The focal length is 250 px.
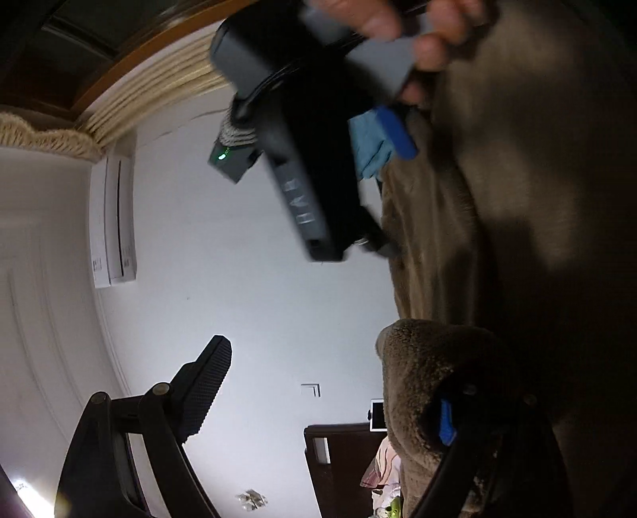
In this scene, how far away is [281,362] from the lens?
3.802ft

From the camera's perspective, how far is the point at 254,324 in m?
1.161

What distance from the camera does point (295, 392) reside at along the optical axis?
3.827ft

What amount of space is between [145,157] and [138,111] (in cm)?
33.9

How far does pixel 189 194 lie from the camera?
3.745 feet

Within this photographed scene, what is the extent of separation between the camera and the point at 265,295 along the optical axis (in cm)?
113.2

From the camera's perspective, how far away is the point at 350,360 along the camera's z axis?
109.4 cm

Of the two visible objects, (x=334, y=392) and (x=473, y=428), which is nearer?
(x=473, y=428)

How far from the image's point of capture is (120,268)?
117.2 cm

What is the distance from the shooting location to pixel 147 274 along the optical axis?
1.257m

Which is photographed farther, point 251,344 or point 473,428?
point 251,344

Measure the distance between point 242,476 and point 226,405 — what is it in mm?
801

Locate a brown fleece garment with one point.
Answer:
[415, 372]

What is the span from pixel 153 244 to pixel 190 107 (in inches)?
33.85

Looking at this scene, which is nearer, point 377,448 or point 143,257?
point 377,448

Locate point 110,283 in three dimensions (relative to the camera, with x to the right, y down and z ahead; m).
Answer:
(-1.232, 0.072, 1.099)

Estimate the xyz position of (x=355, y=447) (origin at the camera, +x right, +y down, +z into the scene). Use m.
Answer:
(0.234, 0.986, 1.107)

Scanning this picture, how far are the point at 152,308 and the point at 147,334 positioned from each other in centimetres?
21.7
